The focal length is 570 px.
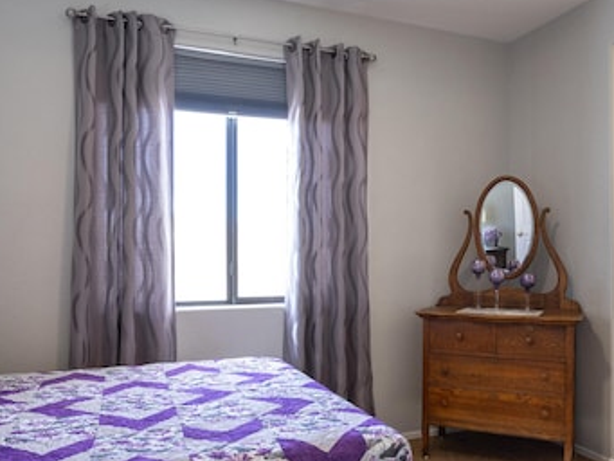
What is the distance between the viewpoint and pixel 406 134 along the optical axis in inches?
144

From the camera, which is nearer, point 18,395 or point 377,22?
point 18,395

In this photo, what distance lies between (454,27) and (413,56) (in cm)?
36

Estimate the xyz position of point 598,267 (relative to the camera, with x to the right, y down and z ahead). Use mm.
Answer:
(1707, 216, 3152)

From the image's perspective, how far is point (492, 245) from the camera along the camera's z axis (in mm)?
3629

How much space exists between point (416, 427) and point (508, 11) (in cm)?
270

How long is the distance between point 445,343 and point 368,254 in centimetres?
71

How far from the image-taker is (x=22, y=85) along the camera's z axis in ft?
9.75

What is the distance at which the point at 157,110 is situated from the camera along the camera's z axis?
10.1 feet

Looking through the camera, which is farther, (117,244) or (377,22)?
(377,22)

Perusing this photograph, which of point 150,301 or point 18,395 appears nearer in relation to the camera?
point 18,395

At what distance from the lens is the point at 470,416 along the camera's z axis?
10.3 feet

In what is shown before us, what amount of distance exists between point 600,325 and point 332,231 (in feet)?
5.45

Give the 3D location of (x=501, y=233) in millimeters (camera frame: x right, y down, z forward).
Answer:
(1290, 19, 3631)

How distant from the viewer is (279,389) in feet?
7.04

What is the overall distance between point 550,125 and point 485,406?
1.84 m

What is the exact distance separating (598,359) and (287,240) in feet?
6.42

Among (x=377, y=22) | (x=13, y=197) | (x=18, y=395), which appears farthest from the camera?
(x=377, y=22)

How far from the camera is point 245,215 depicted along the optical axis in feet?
11.2

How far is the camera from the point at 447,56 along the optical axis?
3.79m

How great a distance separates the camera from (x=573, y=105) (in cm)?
339

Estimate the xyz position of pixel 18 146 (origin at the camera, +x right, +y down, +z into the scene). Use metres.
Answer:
(-1.40, -0.41, 2.95)

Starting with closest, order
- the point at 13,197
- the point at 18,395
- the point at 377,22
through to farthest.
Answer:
the point at 18,395, the point at 13,197, the point at 377,22
